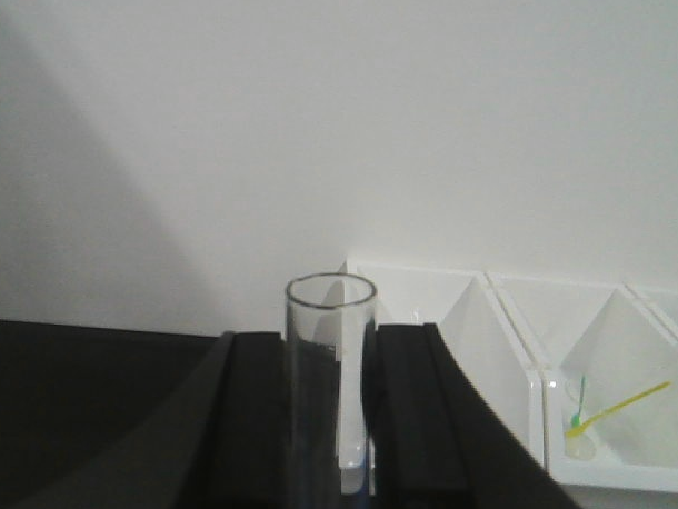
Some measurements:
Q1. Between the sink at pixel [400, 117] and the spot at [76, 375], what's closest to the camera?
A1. No sink visible.

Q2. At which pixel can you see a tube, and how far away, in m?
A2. [330, 356], 0.103 meters

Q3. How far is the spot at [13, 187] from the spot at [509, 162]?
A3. 0.527 meters.

